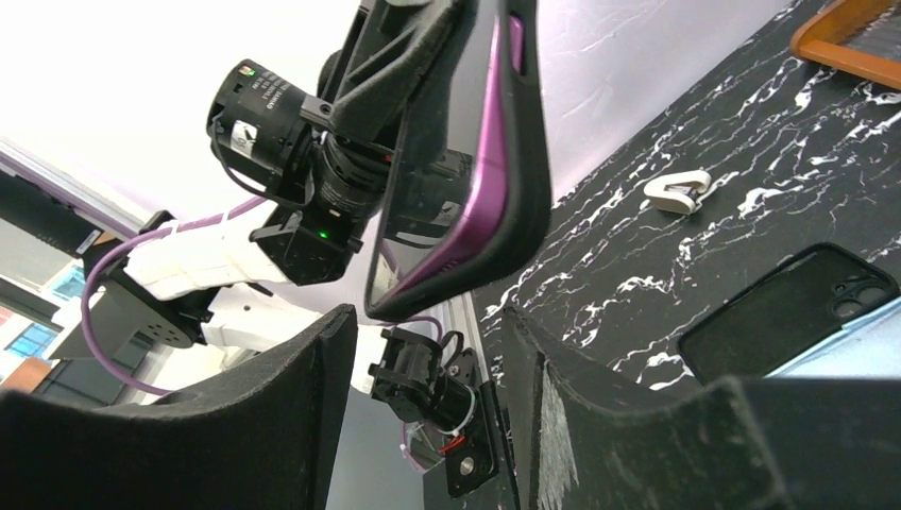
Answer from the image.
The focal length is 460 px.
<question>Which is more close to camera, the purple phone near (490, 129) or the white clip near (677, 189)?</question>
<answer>The purple phone is closer to the camera.</answer>
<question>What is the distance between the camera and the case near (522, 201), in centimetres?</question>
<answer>The camera is 8.9 centimetres from the case near (522, 201).</answer>
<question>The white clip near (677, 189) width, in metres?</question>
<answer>I'd estimate 0.047 metres.</answer>
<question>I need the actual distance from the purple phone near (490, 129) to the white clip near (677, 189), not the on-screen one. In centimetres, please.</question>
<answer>That's roughly 49.7 centimetres.</answer>
